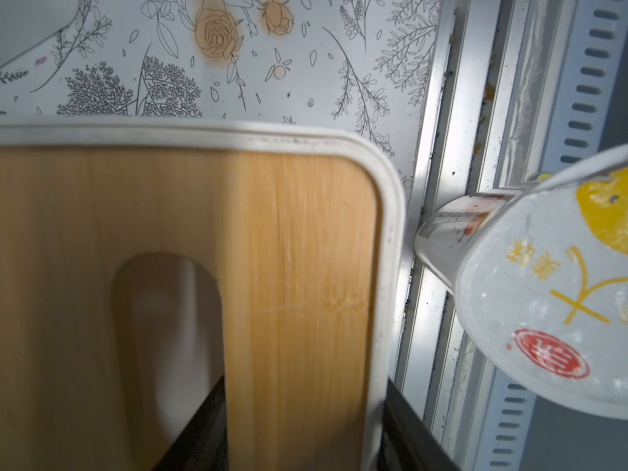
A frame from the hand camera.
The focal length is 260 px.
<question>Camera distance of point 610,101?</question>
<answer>0.194 metres</answer>
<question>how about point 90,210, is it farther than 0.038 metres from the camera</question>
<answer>yes</answer>
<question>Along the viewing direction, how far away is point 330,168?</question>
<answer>0.066 metres</answer>
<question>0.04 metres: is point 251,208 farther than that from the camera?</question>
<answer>yes</answer>
